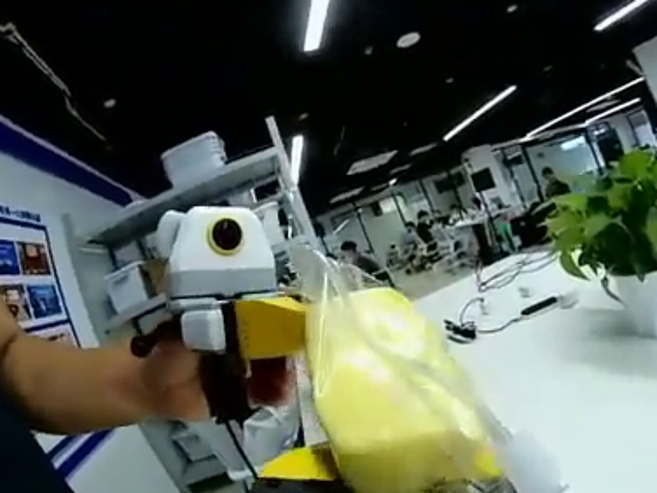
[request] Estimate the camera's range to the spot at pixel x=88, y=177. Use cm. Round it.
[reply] 267 centimeters
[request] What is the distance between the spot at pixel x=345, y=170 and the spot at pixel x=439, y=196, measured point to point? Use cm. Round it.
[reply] 161 centimeters
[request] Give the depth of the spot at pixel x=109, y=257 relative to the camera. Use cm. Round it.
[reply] 260 centimeters
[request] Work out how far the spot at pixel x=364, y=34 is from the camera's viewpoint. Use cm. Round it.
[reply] 286 centimeters
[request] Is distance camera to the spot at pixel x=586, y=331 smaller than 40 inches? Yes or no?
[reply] yes
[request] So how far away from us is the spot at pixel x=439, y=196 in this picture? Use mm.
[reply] 5868 millimeters
